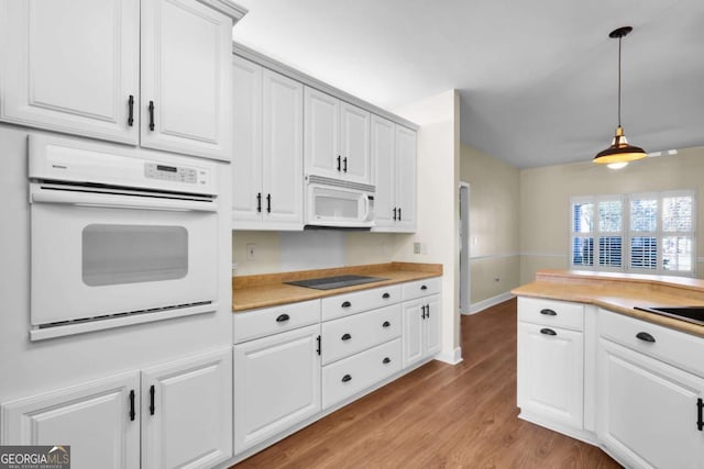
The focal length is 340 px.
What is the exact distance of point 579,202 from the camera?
6762 millimetres

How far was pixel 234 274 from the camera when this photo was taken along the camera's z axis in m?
2.49

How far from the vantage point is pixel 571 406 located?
208cm

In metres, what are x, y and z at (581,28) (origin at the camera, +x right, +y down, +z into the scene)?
(1.63, -1.47, 2.40)

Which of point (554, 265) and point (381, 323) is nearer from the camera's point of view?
point (381, 323)

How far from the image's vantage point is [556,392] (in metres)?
2.15

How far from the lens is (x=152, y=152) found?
1.54 m

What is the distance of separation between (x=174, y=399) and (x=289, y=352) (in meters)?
0.68

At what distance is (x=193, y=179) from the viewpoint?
165 cm

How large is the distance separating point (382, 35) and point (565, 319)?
233 centimetres

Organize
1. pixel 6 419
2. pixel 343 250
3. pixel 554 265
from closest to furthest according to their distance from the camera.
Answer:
pixel 6 419 < pixel 343 250 < pixel 554 265

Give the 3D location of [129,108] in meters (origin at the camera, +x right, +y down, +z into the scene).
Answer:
(-0.97, -0.55, 1.47)

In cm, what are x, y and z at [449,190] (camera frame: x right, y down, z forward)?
(100, -45, 345)

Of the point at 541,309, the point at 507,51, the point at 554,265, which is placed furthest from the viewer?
the point at 554,265

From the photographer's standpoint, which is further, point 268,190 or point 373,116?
point 373,116

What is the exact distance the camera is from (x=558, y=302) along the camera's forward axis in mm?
2143

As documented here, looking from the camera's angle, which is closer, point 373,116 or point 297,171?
point 297,171

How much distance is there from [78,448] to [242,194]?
144 centimetres

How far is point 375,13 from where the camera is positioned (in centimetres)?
225

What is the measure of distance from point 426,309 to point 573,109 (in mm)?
2985

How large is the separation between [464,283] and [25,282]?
17.3ft

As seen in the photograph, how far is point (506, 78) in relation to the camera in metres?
3.18

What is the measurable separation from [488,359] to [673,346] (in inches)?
85.8
